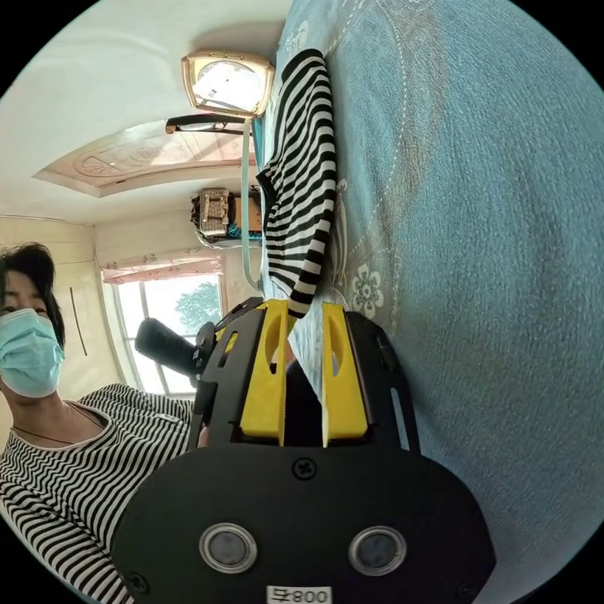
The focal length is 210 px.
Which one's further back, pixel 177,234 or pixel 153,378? pixel 153,378
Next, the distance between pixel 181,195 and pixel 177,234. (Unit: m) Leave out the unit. 0.84
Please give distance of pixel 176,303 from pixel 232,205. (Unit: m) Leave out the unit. 2.15
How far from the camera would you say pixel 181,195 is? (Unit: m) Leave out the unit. 2.29
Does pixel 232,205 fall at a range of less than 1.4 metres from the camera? no
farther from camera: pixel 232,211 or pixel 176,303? pixel 176,303
